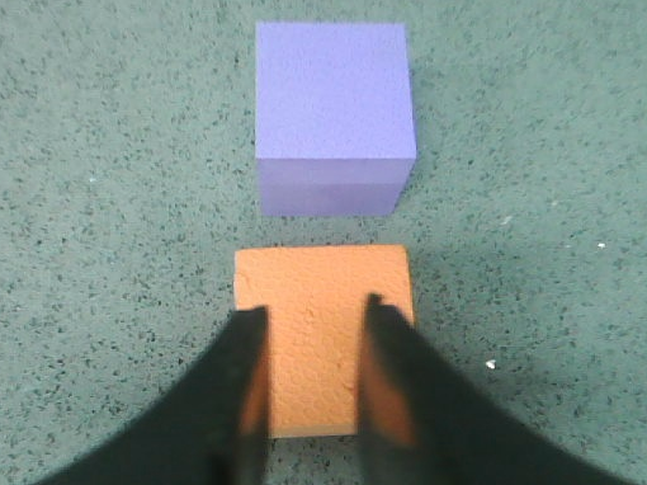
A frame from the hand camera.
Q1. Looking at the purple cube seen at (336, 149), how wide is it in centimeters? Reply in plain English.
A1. The purple cube seen at (336, 149) is approximately 6 centimetres in width.

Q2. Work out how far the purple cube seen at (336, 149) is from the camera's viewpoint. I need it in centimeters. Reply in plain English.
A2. From the lens, the purple cube seen at (336, 149) is about 23 centimetres away.

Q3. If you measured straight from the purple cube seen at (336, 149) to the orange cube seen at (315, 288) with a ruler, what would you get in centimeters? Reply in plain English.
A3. The actual distance between the purple cube seen at (336, 149) and the orange cube seen at (315, 288) is close to 5 centimetres.

